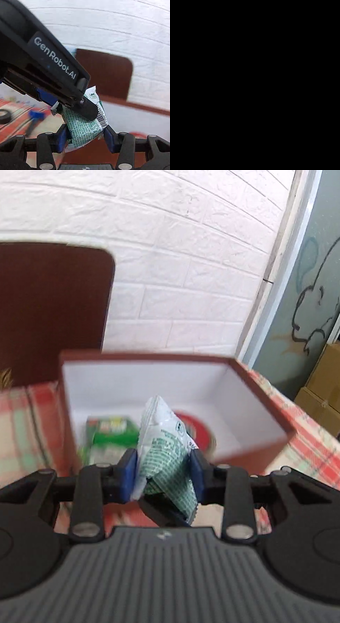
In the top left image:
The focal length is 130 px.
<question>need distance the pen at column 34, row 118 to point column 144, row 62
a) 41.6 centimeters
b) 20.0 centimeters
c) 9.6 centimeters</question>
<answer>a</answer>
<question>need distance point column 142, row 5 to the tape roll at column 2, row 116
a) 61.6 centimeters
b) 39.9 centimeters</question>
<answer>a</answer>
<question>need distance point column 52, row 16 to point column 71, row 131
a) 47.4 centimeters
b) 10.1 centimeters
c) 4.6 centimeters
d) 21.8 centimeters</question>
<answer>a</answer>
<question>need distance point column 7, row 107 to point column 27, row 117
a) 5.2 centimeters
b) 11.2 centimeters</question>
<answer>b</answer>
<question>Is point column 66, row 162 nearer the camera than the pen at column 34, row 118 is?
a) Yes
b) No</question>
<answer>a</answer>
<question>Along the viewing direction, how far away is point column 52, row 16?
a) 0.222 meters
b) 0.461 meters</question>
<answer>b</answer>
